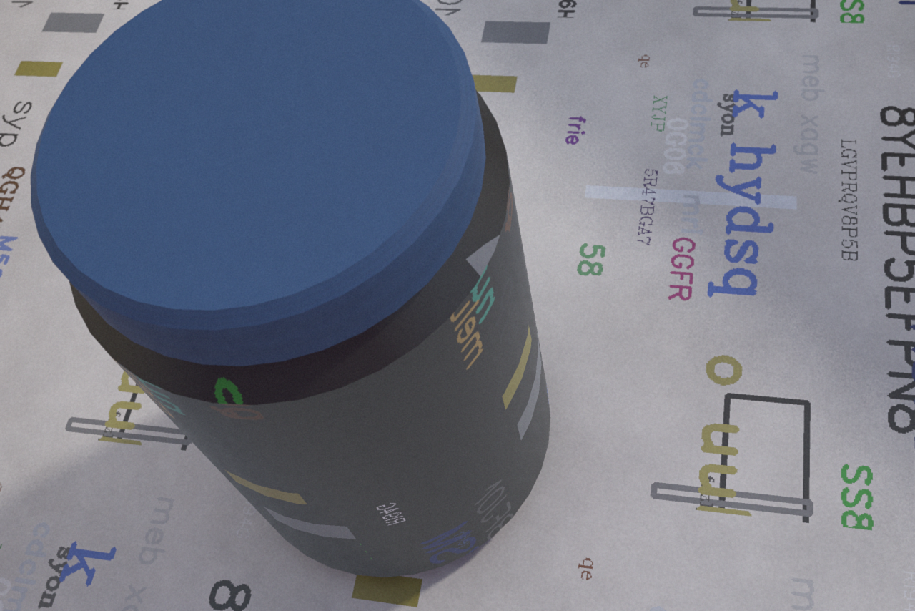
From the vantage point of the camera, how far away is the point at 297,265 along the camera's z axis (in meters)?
0.14

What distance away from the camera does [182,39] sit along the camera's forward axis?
0.554 ft

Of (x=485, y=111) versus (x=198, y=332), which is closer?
(x=198, y=332)

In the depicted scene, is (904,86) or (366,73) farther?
(904,86)

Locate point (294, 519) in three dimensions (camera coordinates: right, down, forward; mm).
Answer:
(-33, 43, 208)

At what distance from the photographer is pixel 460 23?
12.94 inches

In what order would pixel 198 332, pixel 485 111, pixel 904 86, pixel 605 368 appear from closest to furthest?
1. pixel 198 332
2. pixel 485 111
3. pixel 605 368
4. pixel 904 86

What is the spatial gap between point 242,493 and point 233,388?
65 millimetres

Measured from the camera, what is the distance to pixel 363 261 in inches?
5.60

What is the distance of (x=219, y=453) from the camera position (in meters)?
0.18

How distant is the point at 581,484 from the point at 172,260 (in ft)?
0.43

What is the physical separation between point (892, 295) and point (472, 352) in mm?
138

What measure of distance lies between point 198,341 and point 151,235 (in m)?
0.02

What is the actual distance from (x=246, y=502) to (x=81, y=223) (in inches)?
4.80

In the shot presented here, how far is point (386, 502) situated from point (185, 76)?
0.09 meters

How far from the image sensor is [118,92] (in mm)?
165

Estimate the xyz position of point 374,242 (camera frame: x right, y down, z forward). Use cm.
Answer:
(-1.1, -0.9, 14.3)

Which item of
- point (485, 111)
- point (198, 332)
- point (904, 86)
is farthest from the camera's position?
point (904, 86)

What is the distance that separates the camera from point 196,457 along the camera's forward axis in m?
0.27

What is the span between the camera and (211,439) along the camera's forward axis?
17.6 centimetres

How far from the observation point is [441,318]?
0.519ft

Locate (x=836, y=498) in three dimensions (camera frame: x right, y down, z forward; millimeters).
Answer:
(86, 44, 237)
